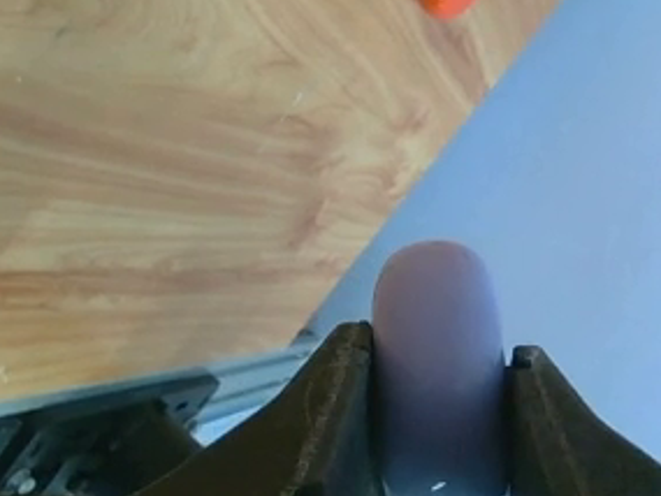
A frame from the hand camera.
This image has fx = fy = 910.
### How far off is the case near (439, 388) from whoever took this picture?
12.8 cm.

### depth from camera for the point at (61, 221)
33.9 cm.

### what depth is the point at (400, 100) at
54.5 cm.

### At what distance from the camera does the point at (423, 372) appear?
13.0 cm.

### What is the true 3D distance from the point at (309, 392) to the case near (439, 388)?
2.2 cm.

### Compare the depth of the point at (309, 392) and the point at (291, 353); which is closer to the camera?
The point at (309, 392).

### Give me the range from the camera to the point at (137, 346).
48.3 cm.

